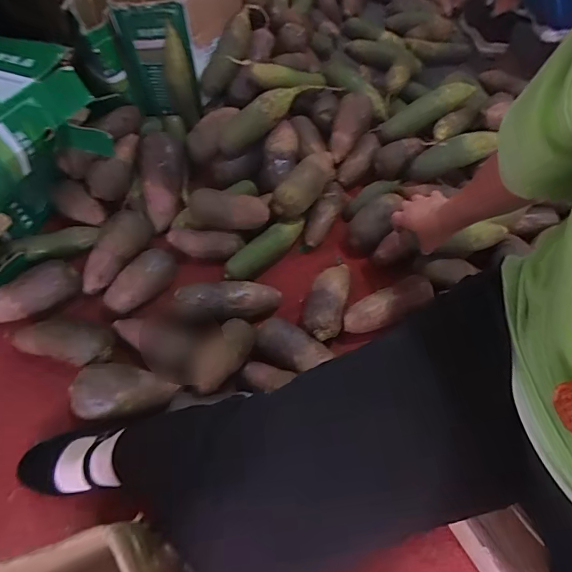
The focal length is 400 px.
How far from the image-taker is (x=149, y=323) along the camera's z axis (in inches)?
26.41

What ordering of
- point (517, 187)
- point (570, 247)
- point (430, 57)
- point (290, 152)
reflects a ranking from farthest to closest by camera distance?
point (430, 57)
point (290, 152)
point (517, 187)
point (570, 247)

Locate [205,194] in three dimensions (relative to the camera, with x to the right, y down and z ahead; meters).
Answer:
(-0.149, -0.169, 0.741)

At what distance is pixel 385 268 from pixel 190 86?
1.879 ft

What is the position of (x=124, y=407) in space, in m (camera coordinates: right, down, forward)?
(-0.241, 0.181, 0.599)

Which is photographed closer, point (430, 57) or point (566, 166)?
point (566, 166)

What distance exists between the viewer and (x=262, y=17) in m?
0.923

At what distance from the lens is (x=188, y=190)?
2.802 feet

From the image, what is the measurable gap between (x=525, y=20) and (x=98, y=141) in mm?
1226

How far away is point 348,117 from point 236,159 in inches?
9.82

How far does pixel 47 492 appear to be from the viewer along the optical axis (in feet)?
1.848

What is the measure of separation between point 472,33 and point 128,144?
1048 millimetres

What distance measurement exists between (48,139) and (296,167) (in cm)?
43.9

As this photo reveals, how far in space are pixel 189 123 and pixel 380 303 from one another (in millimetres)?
583

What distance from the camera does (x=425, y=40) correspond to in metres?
1.126

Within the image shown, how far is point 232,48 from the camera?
2.836ft

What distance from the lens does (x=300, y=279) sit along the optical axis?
0.779 metres

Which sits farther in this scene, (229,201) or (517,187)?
(229,201)

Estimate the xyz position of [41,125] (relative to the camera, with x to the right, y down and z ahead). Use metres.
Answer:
(-0.421, -0.277, 0.693)

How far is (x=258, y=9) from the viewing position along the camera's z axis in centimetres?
89.1

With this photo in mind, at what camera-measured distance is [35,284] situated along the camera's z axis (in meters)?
0.683

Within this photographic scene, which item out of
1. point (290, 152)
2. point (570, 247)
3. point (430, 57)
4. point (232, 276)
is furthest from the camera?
point (430, 57)

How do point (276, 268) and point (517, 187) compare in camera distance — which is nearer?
point (517, 187)
